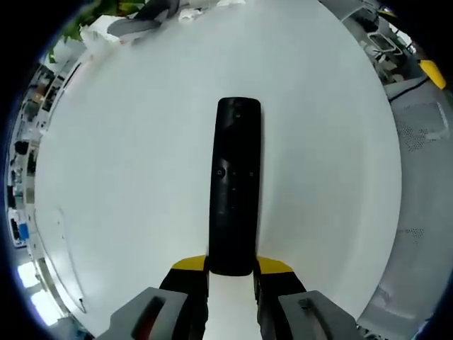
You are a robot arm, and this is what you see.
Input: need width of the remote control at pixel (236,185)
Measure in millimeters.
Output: 37 mm
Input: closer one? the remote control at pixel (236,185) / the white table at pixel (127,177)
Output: The remote control
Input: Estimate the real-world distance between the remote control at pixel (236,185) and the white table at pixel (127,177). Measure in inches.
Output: 4.9 in
